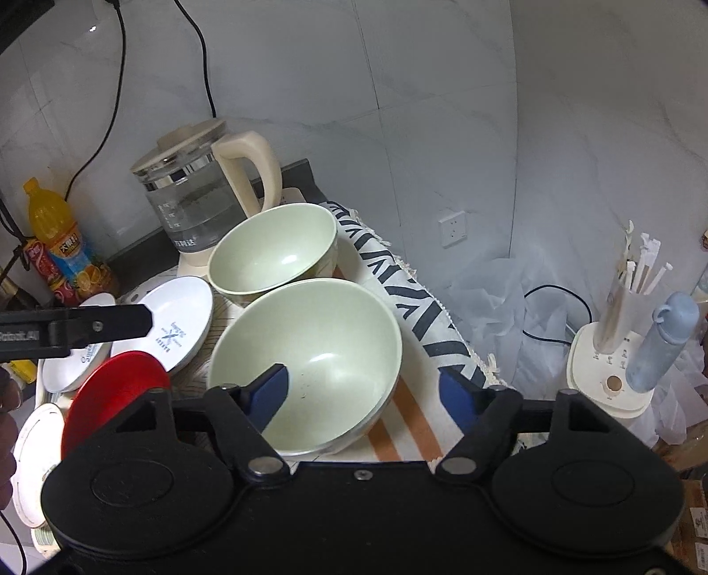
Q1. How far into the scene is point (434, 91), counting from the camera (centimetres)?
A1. About 60.2 cm.

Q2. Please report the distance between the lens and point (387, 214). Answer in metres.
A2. Somewhere near 0.759 m.

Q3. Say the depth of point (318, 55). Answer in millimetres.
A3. I'd estimate 476 mm.

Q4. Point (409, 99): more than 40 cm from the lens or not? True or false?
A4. True

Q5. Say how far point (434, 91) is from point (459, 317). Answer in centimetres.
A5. Approximately 59.7 cm.

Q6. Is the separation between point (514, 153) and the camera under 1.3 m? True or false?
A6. True

